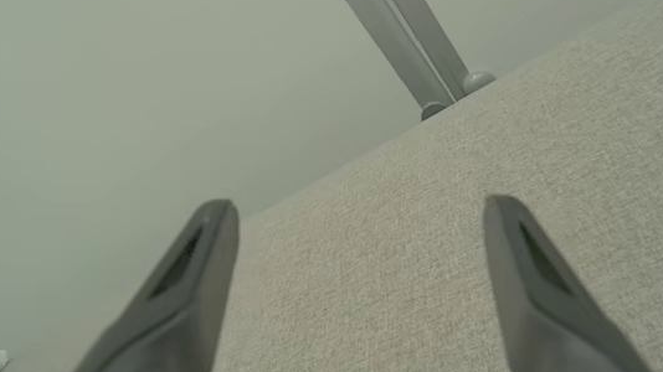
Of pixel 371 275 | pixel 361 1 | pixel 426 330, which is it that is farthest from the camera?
pixel 361 1

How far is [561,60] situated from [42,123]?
2.235 feet

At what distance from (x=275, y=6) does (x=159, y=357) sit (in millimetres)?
675

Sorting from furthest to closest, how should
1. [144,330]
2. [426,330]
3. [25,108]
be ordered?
[25,108] → [426,330] → [144,330]

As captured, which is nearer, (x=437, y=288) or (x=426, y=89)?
(x=437, y=288)

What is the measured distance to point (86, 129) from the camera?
822mm

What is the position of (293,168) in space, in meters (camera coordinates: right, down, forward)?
(-0.051, -0.025, 0.835)

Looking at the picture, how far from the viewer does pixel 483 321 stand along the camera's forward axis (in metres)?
0.271

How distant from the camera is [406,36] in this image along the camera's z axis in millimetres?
725

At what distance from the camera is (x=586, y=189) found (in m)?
0.292

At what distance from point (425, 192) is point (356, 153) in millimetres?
442

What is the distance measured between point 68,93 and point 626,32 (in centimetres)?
66.8

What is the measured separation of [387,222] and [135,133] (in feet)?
1.790

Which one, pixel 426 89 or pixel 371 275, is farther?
pixel 426 89

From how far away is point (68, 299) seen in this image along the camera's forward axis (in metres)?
1.013

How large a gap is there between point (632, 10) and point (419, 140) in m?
0.169

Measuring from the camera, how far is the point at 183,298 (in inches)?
3.24

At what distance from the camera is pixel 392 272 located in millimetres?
332

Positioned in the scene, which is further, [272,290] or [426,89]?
[426,89]

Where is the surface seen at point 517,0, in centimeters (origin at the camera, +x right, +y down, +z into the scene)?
(21.3, -21.2, 69.1)

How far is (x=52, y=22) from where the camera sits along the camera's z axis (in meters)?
0.739

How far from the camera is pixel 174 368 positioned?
8.0 centimetres

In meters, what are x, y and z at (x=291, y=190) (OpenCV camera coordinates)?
(-0.055, 0.006, 0.855)
